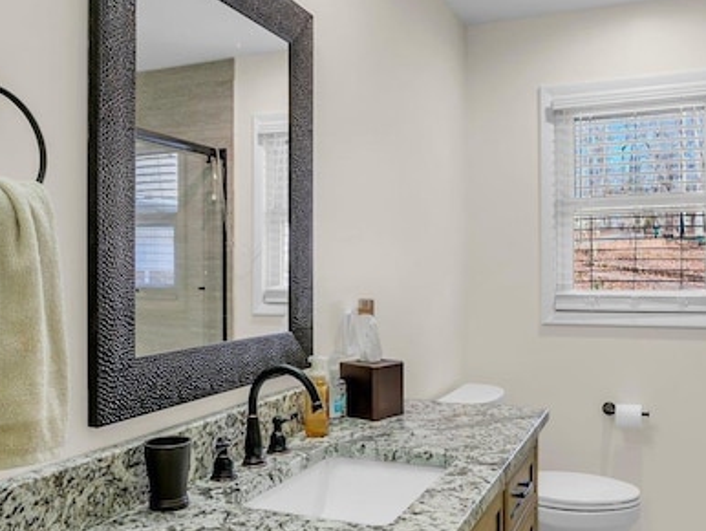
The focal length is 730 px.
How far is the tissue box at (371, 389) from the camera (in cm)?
200.4
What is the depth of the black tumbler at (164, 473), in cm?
122.4
